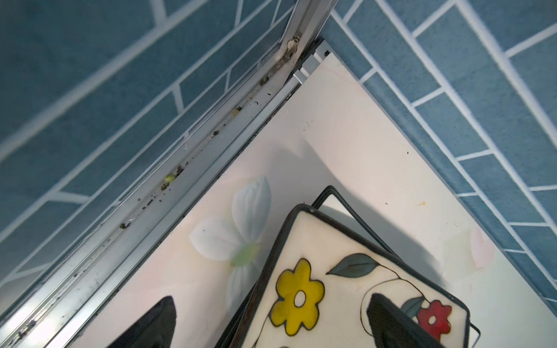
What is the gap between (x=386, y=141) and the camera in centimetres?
24.8

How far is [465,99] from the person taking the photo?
21.9cm

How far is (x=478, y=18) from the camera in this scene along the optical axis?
179 mm

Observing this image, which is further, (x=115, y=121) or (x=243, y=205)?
(x=243, y=205)

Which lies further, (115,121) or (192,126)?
(192,126)

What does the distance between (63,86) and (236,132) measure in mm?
161

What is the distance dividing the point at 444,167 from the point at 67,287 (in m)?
0.450

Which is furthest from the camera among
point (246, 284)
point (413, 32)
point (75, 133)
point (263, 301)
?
point (413, 32)

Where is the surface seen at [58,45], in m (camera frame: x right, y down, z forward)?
(-0.076, -0.042, 0.069)

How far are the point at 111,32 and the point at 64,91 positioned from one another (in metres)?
0.029

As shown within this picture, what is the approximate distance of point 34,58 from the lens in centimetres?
6.6

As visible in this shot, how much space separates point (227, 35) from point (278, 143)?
0.091 meters

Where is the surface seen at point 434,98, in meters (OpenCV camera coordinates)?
(0.175, -0.078, 0.236)

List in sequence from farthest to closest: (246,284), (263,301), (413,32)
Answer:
(413,32) → (246,284) → (263,301)

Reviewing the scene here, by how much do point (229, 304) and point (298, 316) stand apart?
6.1 centimetres

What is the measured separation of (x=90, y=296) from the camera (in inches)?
6.53

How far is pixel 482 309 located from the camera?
0.257 meters

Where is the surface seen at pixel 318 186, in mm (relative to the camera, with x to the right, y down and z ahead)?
(40, 14, 207)

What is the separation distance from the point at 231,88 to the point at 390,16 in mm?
177

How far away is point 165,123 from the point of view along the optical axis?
160mm

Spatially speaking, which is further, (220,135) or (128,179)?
(220,135)

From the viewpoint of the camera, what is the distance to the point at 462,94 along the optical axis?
0.218 meters

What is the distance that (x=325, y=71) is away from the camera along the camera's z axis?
9.30 inches
